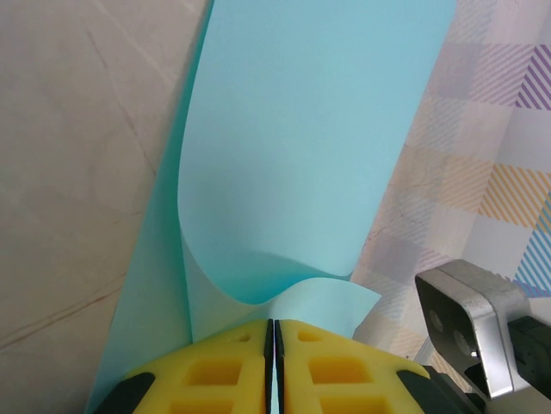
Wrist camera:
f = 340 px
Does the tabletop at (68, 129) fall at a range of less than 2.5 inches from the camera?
yes

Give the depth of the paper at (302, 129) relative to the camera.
roughly 3.2 inches

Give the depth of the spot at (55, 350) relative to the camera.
roughly 2.0 inches

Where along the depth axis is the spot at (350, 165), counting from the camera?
roughly 4.2 inches

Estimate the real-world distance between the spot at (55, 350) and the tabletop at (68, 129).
roughly 1.3 inches

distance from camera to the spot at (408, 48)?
roughly 4.6 inches

